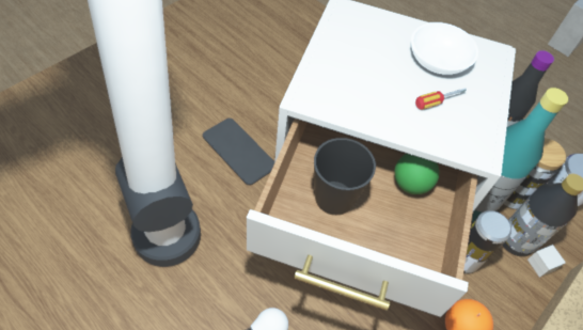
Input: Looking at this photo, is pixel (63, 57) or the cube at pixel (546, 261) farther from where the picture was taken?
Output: Pixel (63, 57)
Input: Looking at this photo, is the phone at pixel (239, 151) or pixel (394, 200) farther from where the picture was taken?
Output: The phone at pixel (239, 151)
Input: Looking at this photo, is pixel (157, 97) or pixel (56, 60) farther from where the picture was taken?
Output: Pixel (56, 60)
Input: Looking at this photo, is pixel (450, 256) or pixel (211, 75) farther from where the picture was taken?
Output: Pixel (211, 75)
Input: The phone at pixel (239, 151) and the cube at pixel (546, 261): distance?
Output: About 57.1 cm
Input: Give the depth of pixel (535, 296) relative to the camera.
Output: About 83.3 cm
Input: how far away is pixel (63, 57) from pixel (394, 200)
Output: About 197.7 cm
